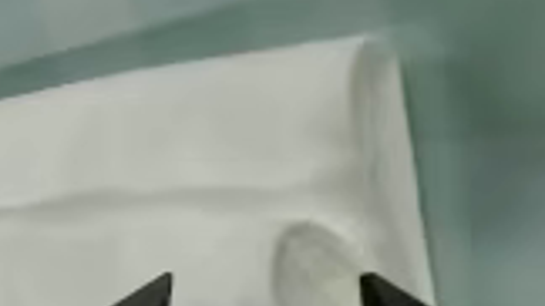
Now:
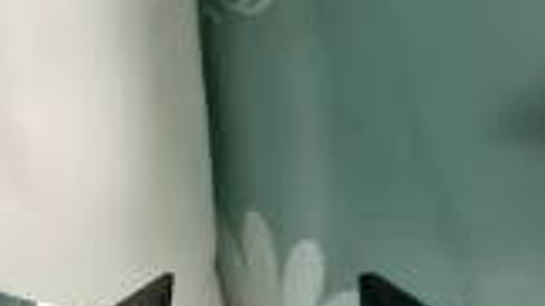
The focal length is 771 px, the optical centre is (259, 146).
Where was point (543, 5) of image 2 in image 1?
out of view
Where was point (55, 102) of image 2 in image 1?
out of view
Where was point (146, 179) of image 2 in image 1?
out of view
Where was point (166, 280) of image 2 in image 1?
on the gripper
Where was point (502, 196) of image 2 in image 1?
out of view
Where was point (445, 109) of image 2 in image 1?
out of view
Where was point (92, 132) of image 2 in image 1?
out of view
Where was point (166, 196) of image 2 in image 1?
out of view
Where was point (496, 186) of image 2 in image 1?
out of view
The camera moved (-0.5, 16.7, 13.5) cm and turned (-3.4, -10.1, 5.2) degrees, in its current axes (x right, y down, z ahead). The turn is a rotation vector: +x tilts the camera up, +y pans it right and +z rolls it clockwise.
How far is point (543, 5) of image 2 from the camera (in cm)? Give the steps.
In image 1: out of view, so can't triangulate
Depth by eye ≈ 14.9 cm
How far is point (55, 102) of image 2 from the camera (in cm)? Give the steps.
In image 1: out of view, so can't triangulate
Depth by eye ≈ 23.6 cm
